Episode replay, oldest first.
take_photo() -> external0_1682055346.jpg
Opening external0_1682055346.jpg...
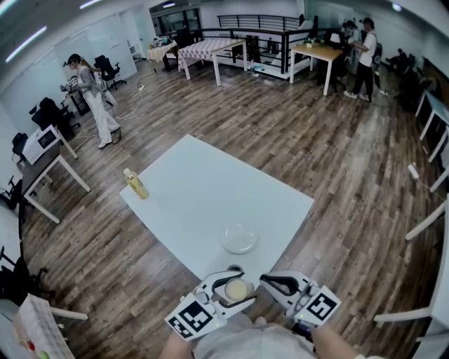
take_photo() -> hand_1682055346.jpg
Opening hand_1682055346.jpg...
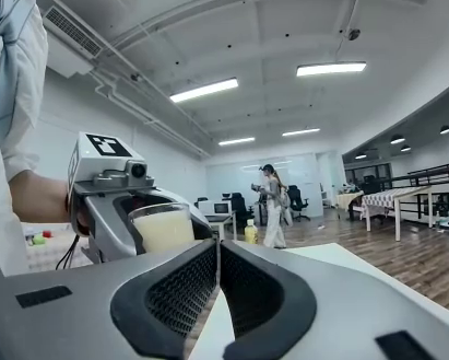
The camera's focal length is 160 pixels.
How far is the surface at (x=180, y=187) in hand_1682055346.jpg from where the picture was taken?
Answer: ~4.21 meters
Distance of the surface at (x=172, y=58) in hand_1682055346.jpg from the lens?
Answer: ~2.18 meters
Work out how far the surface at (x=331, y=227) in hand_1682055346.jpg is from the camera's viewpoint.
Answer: ~3.74 meters
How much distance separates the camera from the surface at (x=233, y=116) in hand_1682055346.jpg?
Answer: ~4.36 meters
